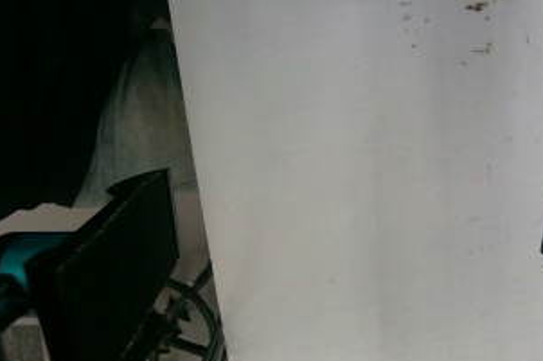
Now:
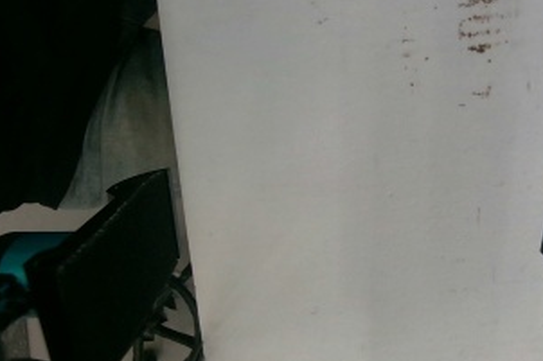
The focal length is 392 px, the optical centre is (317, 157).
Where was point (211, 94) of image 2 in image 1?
[220, 67]
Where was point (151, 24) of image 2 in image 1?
[158, 23]
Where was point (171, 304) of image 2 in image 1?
[186, 316]
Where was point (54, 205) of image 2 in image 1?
[70, 203]
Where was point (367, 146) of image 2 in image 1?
[374, 109]
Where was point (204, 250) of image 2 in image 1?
[219, 223]
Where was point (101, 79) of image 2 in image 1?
[112, 73]
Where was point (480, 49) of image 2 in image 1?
[478, 7]
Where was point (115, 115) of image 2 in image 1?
[127, 107]
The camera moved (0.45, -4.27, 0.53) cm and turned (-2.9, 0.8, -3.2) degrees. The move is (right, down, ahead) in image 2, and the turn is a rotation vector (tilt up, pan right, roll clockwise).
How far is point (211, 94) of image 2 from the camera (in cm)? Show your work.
Same point in image 1: (220, 67)
Lens distortion: small
Corrected for the turn = (220, 67) rotated by (2.9, -0.8, 3.2) degrees = (219, 40)
Shift in y = 40 - 94 = -54 px
Pixels from centre = 40 - 157 = -117 px
Depth = (focal length × move down - pixels from centre × move ahead) / shift = (392 × (-4.27) - (-117) × 0.53) / (-54) = (-1673.84 - (-62.01)) / (-54) = -1611.83 / (-54) = 29.8 cm
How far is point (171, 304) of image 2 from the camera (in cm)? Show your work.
Same point in image 1: (186, 316)
Lens distortion: small
Corrected for the turn = (186, 316) rotated by (2.9, -0.8, 3.2) degrees = (174, 287)
Shift in y = 287 - 304 = -17 px
Pixels from centre = 287 - 157 = 130 px
Depth = (focal length × move down - pixels from centre × move ahead) / shift = (392 × (-4.27) - 130 × 0.53) / (-17) = (-1673.84 - 68.9) / (-17) = -1742.74 / (-17) = 102.5 cm
